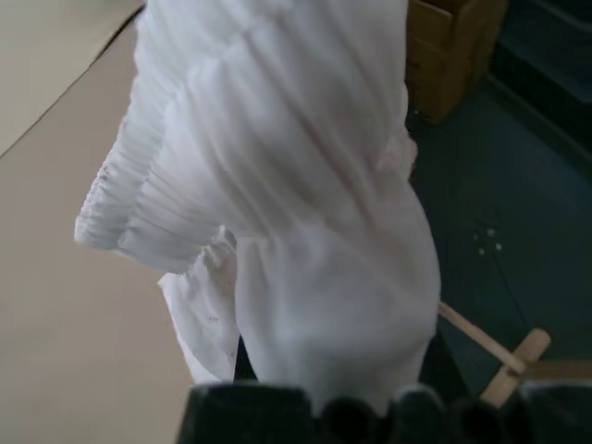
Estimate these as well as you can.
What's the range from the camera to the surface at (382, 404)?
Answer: Its depth is about 80 millimeters.
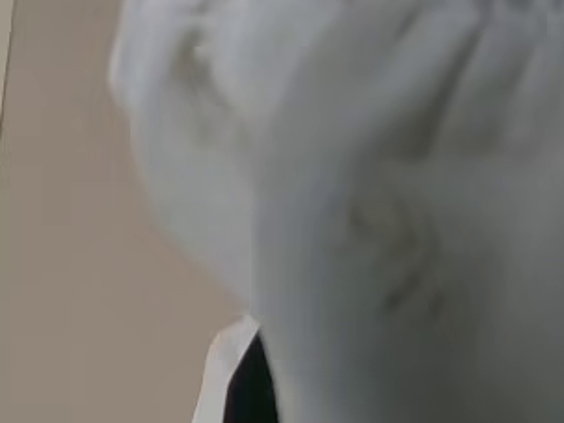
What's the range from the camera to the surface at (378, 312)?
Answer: Its depth is about 65 millimeters.
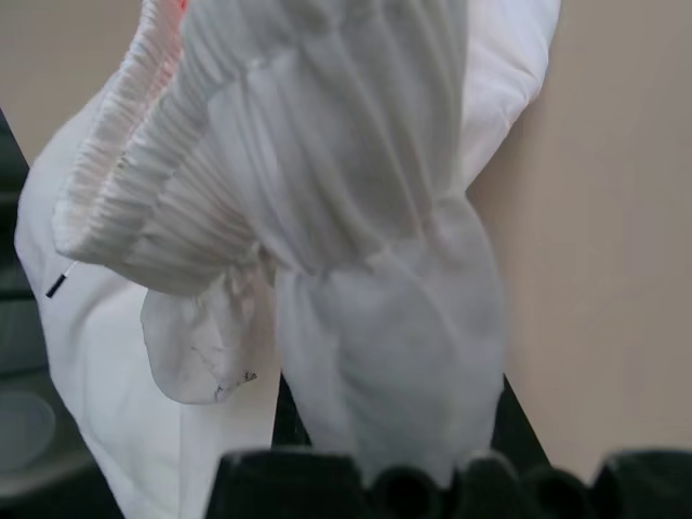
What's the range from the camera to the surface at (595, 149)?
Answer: Its depth is about 242 millimeters.
